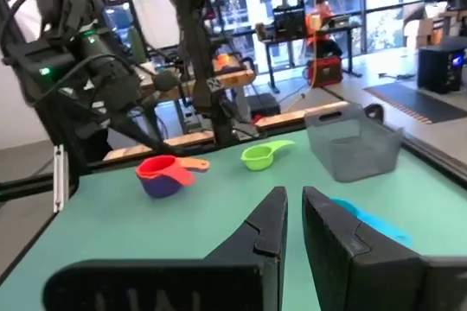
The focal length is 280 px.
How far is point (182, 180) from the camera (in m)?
0.48
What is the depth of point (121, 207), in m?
0.47
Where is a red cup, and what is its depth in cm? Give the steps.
Location: (163, 176)
Edges: (143, 185), (180, 166)
Size in pixels = √((180 − 143)² + (185 − 166)²) = 42 px
Real size ≈ 6.7 cm
Distance = focal length × real size / size in pixels = 280 × 6.7 / 42 = 44.7 cm
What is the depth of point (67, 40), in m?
0.39
